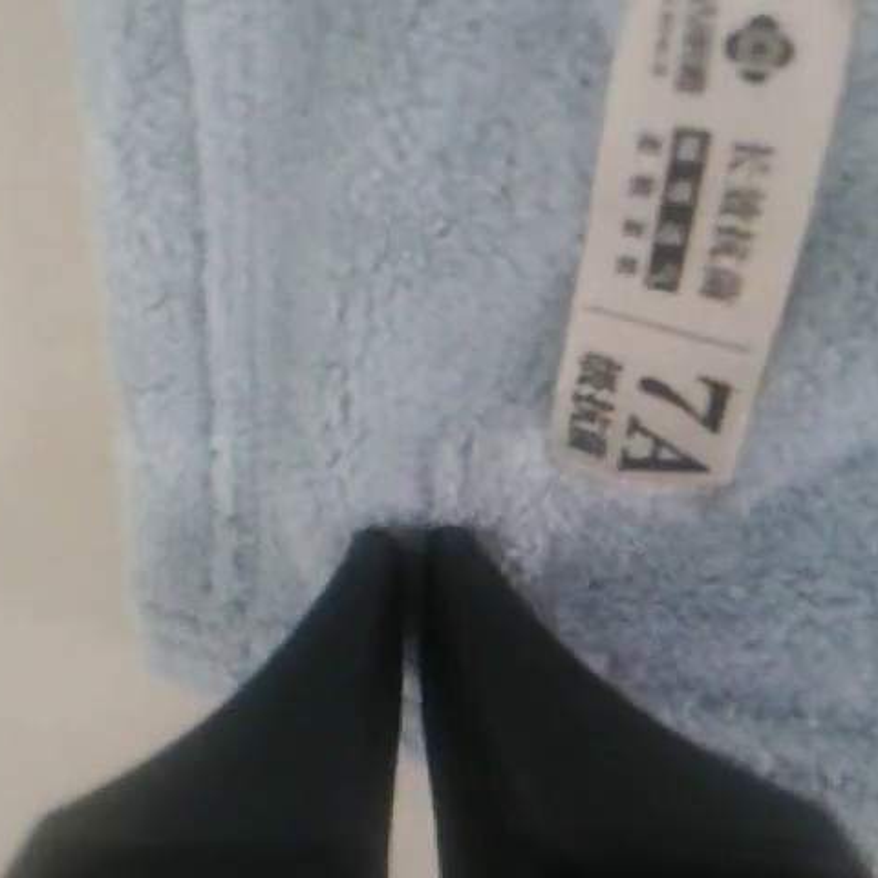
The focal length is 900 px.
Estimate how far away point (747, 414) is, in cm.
9.5
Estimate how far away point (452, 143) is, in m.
0.100
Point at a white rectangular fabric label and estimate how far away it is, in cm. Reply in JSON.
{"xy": [705, 240], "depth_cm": 8.8}
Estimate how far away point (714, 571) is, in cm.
10.8
